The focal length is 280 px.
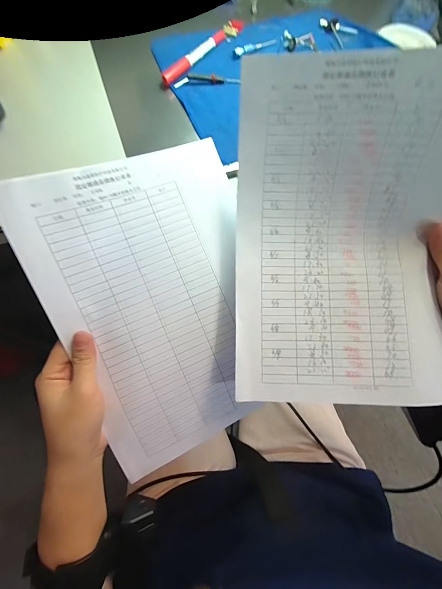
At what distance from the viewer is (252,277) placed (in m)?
0.262

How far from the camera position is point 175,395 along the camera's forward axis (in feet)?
0.907

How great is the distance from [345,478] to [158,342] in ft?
1.116

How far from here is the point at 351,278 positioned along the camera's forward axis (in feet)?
0.857

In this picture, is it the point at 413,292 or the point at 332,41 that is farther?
the point at 332,41

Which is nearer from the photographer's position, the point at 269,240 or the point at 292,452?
the point at 269,240

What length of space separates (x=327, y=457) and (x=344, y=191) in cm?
36.5

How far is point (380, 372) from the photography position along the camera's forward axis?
0.813 ft

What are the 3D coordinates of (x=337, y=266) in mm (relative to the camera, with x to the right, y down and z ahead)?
(111, -27, 265)

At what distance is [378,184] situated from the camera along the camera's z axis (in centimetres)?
25.1

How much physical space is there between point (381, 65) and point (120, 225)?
248mm

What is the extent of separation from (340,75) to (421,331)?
0.227m

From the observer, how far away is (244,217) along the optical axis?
0.855 feet

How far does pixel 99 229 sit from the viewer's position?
262mm

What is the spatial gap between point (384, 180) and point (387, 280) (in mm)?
90

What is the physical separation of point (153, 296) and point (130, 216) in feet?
0.266

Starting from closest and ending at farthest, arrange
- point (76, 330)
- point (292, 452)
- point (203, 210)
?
point (76, 330) → point (203, 210) → point (292, 452)

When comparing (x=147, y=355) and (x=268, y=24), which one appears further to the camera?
(x=268, y=24)

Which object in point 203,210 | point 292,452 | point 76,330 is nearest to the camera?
point 76,330

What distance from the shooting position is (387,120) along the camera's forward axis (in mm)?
223

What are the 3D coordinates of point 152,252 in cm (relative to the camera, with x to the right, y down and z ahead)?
(-6.9, -4.2, 27.7)

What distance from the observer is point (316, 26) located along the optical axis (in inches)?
16.74

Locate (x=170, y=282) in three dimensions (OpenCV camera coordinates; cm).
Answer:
(-5.1, -1.2, 27.7)
